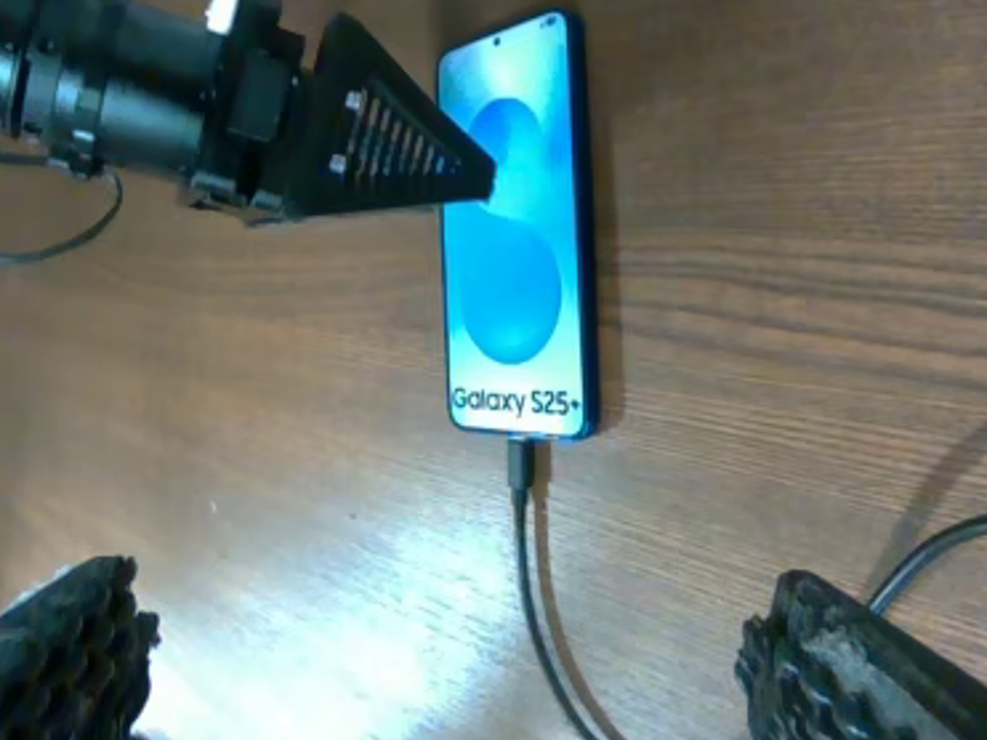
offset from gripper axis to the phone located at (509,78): 18 millimetres to the right; 7 millimetres up
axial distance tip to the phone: 266 millimetres
